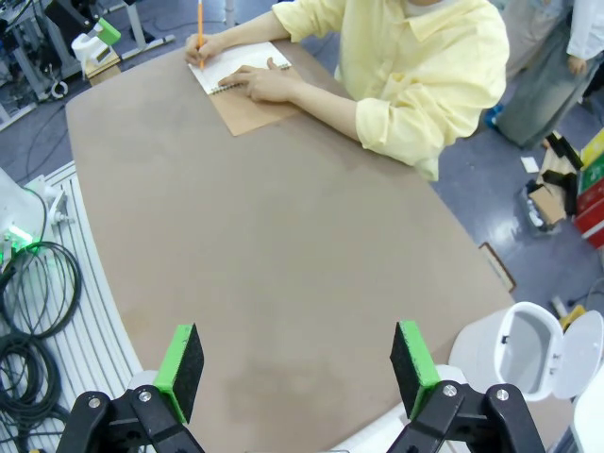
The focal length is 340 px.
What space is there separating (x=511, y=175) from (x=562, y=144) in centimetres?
69.1

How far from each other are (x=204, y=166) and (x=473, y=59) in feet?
1.736

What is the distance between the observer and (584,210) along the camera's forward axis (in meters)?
1.636

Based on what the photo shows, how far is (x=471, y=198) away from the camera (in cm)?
175.0

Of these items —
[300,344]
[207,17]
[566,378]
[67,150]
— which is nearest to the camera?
[566,378]

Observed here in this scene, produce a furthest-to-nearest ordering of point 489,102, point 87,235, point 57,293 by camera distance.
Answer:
point 87,235 > point 57,293 > point 489,102

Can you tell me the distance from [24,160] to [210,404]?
2.027 m

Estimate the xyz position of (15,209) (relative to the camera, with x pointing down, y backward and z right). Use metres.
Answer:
(-0.056, -0.574, -0.640)

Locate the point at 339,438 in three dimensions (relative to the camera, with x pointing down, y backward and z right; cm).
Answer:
(29.6, -43.5, 5.4)

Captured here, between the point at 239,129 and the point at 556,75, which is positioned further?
the point at 556,75

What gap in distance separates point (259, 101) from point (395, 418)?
2.111 feet

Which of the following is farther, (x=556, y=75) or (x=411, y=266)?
(x=556, y=75)

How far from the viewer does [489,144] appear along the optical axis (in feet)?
6.354

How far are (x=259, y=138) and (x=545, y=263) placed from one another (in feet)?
5.948

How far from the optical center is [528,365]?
43.8 cm

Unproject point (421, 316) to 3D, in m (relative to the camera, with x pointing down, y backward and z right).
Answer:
(0.133, -0.521, 0.193)

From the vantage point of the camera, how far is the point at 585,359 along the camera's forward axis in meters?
0.300

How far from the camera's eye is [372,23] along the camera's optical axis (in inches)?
25.20

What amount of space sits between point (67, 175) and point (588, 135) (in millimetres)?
3585

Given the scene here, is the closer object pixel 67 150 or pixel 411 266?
pixel 411 266

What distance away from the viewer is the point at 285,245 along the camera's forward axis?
0.554 metres

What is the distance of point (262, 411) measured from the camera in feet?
1.461

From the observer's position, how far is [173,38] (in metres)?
2.114
